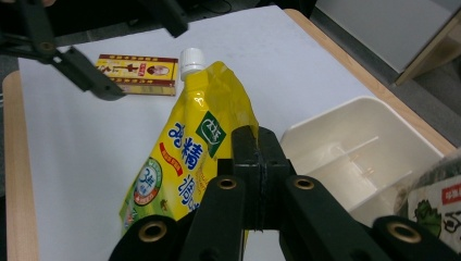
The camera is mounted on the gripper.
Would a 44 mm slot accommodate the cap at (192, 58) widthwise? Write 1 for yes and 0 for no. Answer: 1
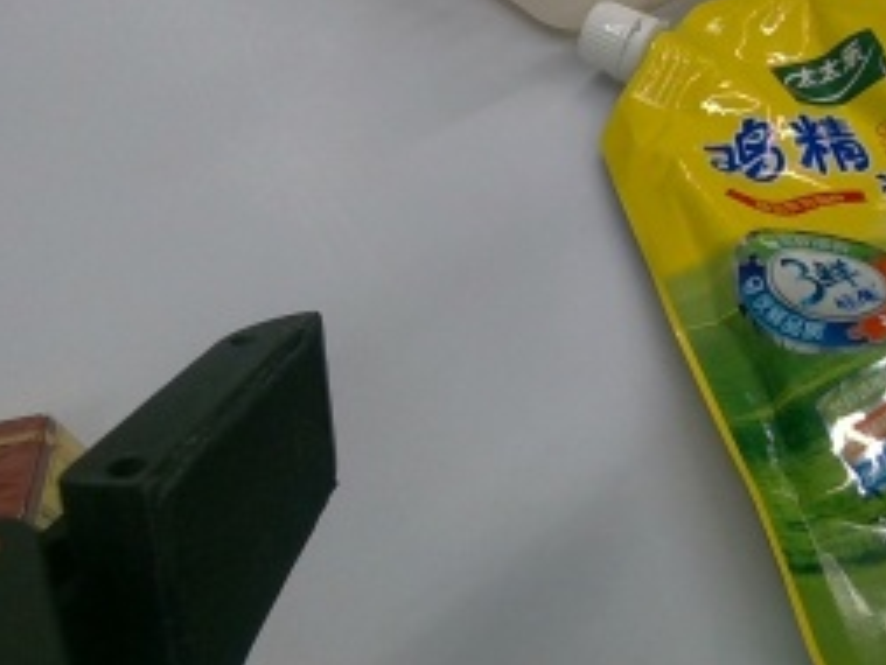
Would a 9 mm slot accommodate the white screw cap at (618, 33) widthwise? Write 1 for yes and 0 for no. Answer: 0
